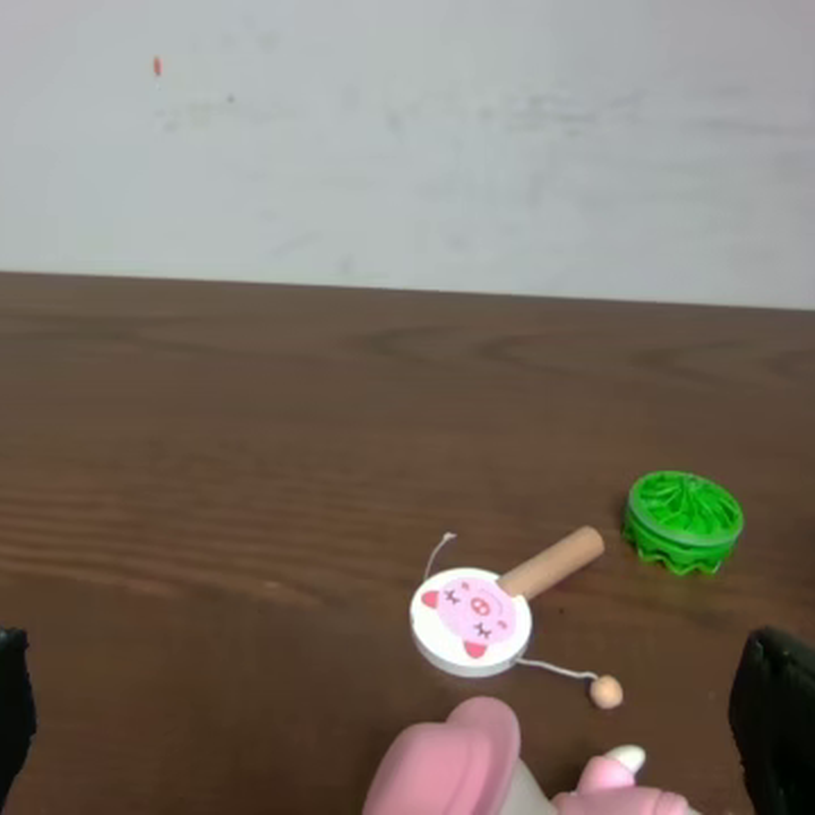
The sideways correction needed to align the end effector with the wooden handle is 92 mm right.
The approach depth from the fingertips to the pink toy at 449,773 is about 66 mm.
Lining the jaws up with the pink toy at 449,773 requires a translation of 21 mm right and 106 mm down.
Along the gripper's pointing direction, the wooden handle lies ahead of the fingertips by 202 mm.
